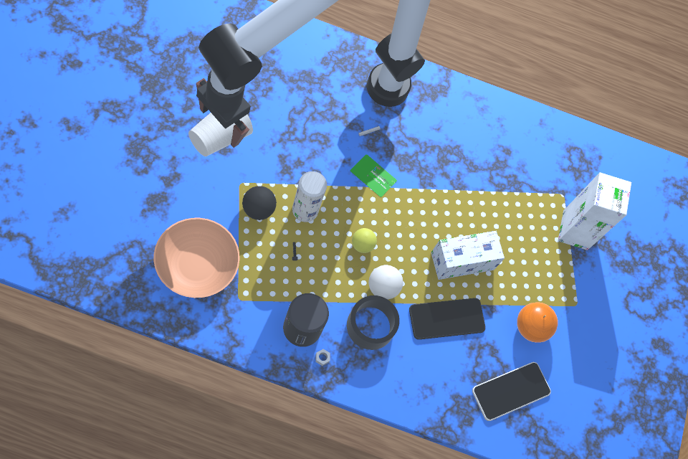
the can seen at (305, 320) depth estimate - 1.73 m.
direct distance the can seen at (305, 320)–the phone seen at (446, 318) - 0.31 m.
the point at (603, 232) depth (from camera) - 1.90 m.
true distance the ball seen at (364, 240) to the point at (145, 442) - 1.01 m.
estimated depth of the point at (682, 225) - 2.05 m.
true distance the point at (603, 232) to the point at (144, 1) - 1.07 m.
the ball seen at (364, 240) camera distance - 1.87 m.
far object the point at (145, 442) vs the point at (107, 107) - The point at (145, 442).
